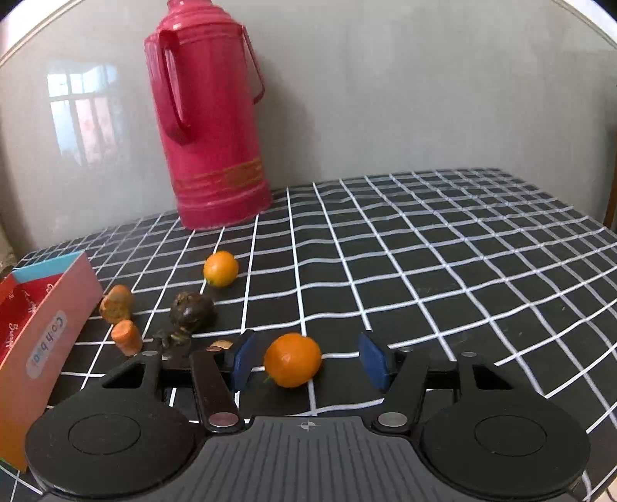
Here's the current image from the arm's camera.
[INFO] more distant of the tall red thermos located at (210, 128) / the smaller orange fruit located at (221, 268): the tall red thermos
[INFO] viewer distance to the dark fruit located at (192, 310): 207 mm
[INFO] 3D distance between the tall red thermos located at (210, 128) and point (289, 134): 178 mm
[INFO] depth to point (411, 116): 456 mm
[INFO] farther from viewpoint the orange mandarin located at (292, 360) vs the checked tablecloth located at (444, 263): the checked tablecloth
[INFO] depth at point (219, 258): 250 mm
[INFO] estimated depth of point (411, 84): 426 mm
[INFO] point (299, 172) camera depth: 494 mm
